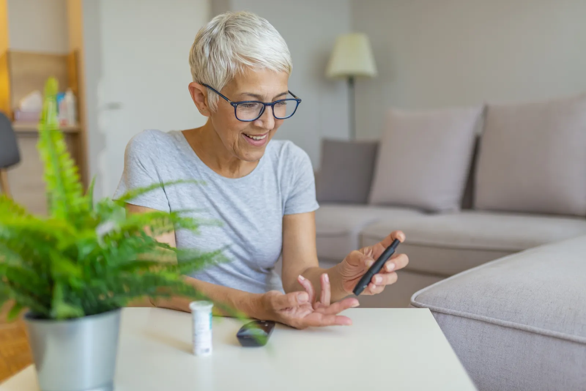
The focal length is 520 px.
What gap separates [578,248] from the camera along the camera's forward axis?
1331 millimetres

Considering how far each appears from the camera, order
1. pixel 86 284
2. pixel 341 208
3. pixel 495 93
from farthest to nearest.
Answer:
pixel 495 93 → pixel 341 208 → pixel 86 284

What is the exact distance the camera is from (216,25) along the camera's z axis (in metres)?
1.10

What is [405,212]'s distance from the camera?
8.33 ft

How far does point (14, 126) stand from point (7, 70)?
653mm

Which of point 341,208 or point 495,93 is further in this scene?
point 495,93

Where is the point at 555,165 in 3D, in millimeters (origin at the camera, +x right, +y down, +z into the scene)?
(1097, -126, 2182)

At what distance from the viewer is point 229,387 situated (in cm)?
60

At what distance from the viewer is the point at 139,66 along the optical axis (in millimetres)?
3904

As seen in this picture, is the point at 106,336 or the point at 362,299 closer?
the point at 106,336

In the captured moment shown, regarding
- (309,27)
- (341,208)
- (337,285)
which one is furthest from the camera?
(309,27)

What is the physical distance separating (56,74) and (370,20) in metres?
2.49

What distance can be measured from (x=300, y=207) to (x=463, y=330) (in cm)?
46

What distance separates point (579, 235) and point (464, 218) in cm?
48

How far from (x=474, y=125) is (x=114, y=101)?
8.35ft

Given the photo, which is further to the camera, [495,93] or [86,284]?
[495,93]

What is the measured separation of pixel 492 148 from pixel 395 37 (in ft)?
5.51

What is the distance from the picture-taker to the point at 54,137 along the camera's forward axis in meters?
0.50

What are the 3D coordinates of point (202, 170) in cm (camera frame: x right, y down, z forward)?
(-21, -6, 120)

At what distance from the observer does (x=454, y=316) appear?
3.30ft

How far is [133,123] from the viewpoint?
12.8 feet

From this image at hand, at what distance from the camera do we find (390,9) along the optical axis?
3830 millimetres

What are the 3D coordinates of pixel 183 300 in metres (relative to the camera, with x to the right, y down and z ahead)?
(-0.19, 0.18, 0.89)
